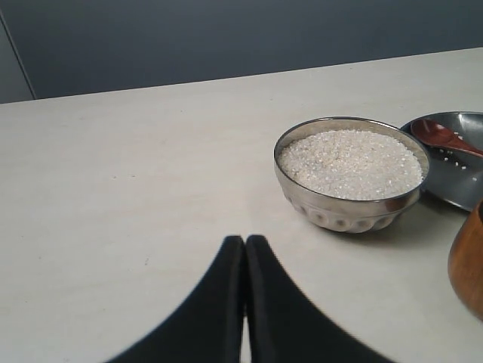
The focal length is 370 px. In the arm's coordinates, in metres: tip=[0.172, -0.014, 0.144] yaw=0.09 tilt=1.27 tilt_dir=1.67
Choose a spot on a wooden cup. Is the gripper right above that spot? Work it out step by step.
Wooden cup: at (465, 261)
Going straight down, the gripper lands: below the picture
Error right in the picture ≈ 0.151 m
Error up in the picture ≈ 0.090 m
Picture right, in the arm's axes = (cos(yaw), sin(yaw)) = (cos(0.09), sin(0.09)) = (0.996, 0.090)
Picture up, in the arm's axes = (-sin(yaw), cos(yaw)) = (-0.090, 0.996)
Move = error right × picture right + error up × picture up = 0.151 × (0.996, 0.090) + 0.090 × (-0.090, 0.996) = (0.142, 0.103) m
New position = tip + move = (0.172, -0.014) + (0.142, 0.103) = (0.314, 0.089) m
Distance to move = √(0.142² + 0.103²) = 0.175 m
Lined up (within 0.02 m)? 0.175 ≥ 0.02, so no
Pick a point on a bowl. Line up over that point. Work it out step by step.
Bowl: at (333, 213)
Going straight down, the gripper lands: below the picture
Error right in the picture ≈ 0.069 m
Error up in the picture ≈ 0.134 m
Picture right, in the arm's axes = (cos(yaw), sin(yaw)) = (cos(0.09), sin(0.09)) = (0.996, 0.090)
Picture up, in the arm's axes = (-sin(yaw), cos(yaw)) = (-0.090, 0.996)
Move = error right × picture right + error up × picture up = 0.069 × (0.996, 0.090) + 0.134 × (-0.090, 0.996) = (0.057, 0.140) m
New position = tip + move = (0.172, -0.014) + (0.057, 0.140) = (0.229, 0.126) m
Distance to move = √(0.057² + 0.140²) = 0.151 m
Already lined up (within 0.02 m)? 0.151 ≥ 0.02, so no
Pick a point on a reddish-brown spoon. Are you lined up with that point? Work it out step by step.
Reddish-brown spoon: at (428, 131)
Going straight down, the gripper lands: below the picture
Error right in the picture ≈ 0.220 m
Error up in the picture ≈ 0.306 m
Picture right, in the arm's axes = (cos(yaw), sin(yaw)) = (cos(0.09), sin(0.09)) = (0.996, 0.090)
Picture up, in the arm's axes = (-sin(yaw), cos(yaw)) = (-0.090, 0.996)
Move = error right × picture right + error up × picture up = 0.220 × (0.996, 0.090) + 0.306 × (-0.090, 0.996) = (0.192, 0.325) m
New position = tip + move = (0.172, -0.014) + (0.192, 0.325) = (0.364, 0.311) m
Distance to move = √(0.192² + 0.325²) = 0.377 m
Lined up (within 0.02 m)? 0.377 ≥ 0.02, so no
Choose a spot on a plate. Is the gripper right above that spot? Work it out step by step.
Plate: at (455, 177)
Going straight down, the gripper lands: below the picture
Error right in the picture ≈ 0.223 m
Error up in the picture ≈ 0.233 m
Picture right, in the arm's axes = (cos(yaw), sin(yaw)) = (cos(0.09), sin(0.09)) = (0.996, 0.090)
Picture up, in the arm's axes = (-sin(yaw), cos(yaw)) = (-0.090, 0.996)
Move = error right × picture right + error up × picture up = 0.223 × (0.996, 0.090) + 0.233 × (-0.090, 0.996) = (0.201, 0.252) m
New position = tip + move = (0.172, -0.014) + (0.201, 0.252) = (0.373, 0.238) m
Distance to move = √(0.201² + 0.252²) = 0.322 m
Lined up (within 0.02 m)? 0.322 ≥ 0.02, so no
